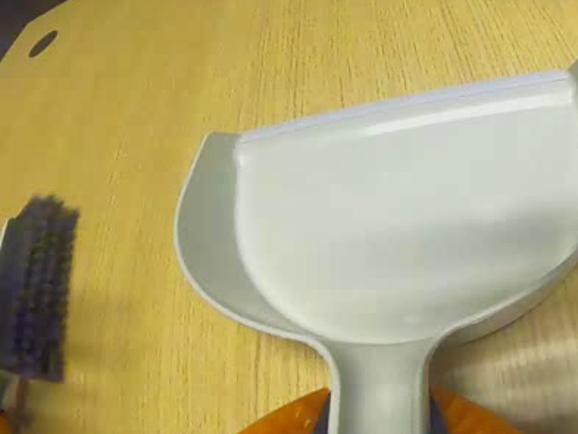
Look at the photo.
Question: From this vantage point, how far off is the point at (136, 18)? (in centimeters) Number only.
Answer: 43.7

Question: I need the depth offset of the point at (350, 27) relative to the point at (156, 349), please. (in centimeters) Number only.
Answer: 6.4

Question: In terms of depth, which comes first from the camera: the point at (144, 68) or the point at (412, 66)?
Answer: point at (412, 66)

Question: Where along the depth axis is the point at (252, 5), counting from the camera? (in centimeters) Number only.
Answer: 35.4

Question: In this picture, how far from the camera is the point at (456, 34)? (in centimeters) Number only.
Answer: 25.4

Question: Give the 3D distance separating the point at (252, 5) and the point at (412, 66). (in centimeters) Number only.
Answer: 17.6

